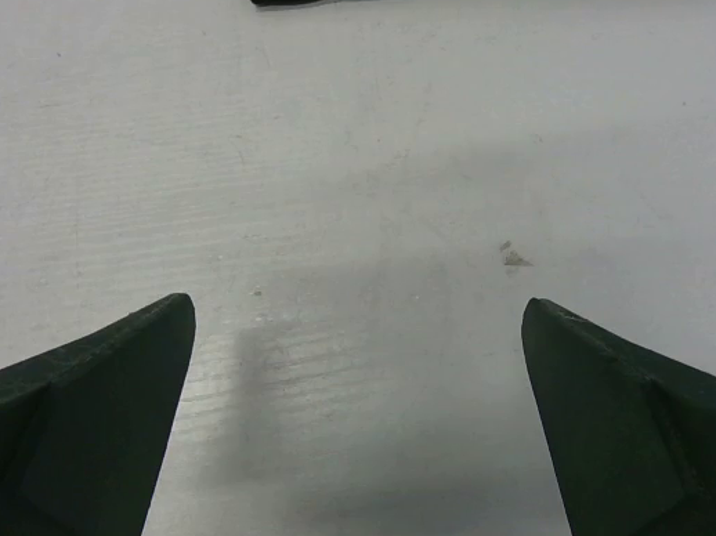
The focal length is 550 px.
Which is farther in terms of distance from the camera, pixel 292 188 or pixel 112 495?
pixel 292 188

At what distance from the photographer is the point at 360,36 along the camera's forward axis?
0.22 metres

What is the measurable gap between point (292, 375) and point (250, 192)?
69mm

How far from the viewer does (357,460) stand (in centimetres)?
17.6

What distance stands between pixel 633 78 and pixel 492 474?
0.532 feet

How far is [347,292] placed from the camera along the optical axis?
191 mm

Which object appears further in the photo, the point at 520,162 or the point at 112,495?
the point at 520,162

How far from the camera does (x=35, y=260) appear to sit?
197 mm

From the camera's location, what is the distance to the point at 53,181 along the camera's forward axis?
20.6 cm

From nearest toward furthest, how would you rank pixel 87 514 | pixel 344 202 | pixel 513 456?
pixel 87 514
pixel 513 456
pixel 344 202

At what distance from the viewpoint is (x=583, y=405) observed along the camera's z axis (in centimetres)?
11.1

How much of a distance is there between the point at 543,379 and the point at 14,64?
0.771 feet

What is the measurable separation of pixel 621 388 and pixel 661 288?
0.11 m

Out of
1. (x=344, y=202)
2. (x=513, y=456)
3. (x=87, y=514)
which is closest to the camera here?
(x=87, y=514)

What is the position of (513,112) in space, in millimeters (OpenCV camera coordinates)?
(61, -61, 209)

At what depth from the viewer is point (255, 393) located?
18.3 cm

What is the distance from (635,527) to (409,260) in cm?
11.6

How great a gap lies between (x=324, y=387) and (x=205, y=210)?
7.8 centimetres

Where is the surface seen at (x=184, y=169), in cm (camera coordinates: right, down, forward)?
(-6.6, -3.8, 20.6)

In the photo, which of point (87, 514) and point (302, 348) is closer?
point (87, 514)

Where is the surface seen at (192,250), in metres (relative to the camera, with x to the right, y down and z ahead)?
(-0.059, -0.006, 0.197)

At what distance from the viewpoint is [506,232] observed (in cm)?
19.6

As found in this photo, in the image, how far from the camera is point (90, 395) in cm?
9.6
